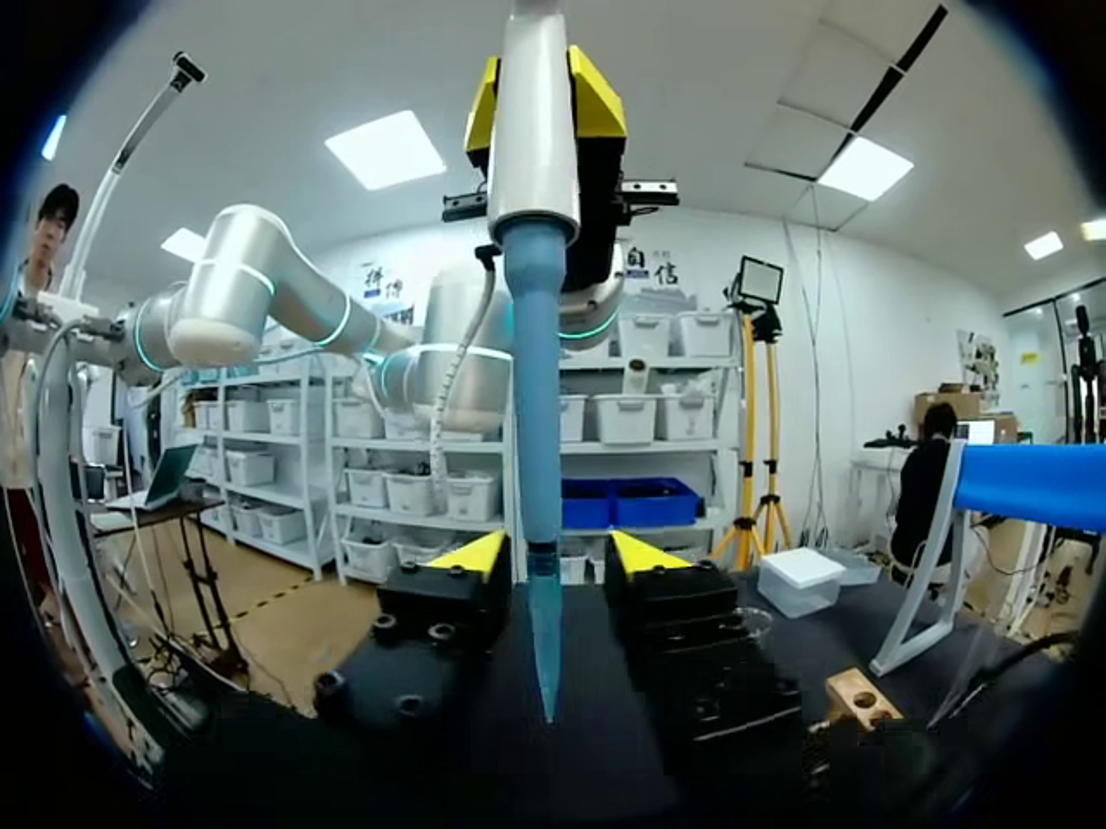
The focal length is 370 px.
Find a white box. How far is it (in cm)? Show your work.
Position in the image: (628, 415)
Endpoints: (598, 418), (655, 418)
Apparent size = 655 − 598 = 57 px
Actual size ≈ 27.1 cm
Depth = focal length × actual size ÷ apparent size = 370 × 27.1 ÷ 57 = 175.9 cm
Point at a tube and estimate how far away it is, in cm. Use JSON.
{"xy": [536, 242], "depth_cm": 7.9}
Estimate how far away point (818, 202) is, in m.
1.93
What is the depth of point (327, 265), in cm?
258.3
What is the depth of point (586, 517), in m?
1.72
